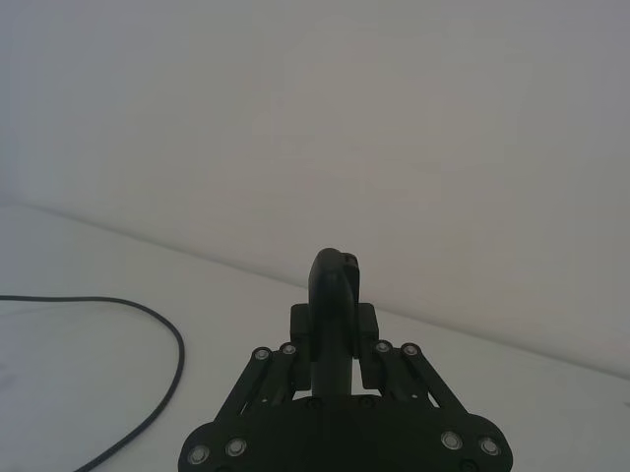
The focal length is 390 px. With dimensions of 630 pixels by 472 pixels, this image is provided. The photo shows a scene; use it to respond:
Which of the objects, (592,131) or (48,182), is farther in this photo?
(48,182)

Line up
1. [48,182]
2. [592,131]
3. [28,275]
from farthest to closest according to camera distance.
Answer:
[48,182] > [28,275] > [592,131]

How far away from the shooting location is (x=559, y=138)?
0.334 metres

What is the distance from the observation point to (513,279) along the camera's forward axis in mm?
405

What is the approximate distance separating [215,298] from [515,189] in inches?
13.25

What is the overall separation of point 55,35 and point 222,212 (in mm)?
309

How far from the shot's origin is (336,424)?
0.106 meters

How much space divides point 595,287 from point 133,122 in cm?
56.3

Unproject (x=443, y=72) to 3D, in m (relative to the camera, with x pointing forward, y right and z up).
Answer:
(0.350, 0.119, 0.149)

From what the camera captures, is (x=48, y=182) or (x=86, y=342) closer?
(x=86, y=342)

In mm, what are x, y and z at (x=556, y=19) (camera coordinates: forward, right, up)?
(299, 190, 169)

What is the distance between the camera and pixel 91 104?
0.521 m

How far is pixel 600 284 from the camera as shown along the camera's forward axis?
0.369m

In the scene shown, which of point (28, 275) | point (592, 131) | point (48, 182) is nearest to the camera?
point (592, 131)

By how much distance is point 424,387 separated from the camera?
0.420 feet

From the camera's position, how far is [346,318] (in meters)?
0.153

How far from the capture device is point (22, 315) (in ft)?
1.328

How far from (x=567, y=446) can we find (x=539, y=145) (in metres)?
0.255

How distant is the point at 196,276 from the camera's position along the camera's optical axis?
1.584 ft

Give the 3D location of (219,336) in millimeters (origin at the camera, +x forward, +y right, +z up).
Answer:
(391, -94, -102)

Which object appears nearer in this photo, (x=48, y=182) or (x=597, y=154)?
(x=597, y=154)

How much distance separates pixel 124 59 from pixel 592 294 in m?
0.580

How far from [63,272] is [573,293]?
0.577 metres
